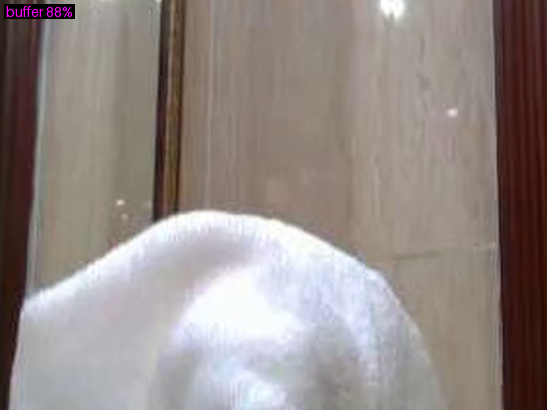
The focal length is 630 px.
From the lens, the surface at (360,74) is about eighty-three centimetres away.
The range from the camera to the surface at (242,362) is nineteen centimetres.
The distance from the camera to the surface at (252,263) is twenty-two centimetres.
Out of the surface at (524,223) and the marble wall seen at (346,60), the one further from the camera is the marble wall seen at (346,60).
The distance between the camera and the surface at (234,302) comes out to twenty-one centimetres.
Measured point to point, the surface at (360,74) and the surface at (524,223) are twenty-five centimetres apart.
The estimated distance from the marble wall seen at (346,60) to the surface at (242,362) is sixty-eight centimetres.
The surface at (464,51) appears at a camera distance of seventy-seven centimetres.
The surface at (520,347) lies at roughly sixty-five centimetres from the camera.
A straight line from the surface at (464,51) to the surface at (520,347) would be twenty-seven centimetres long.
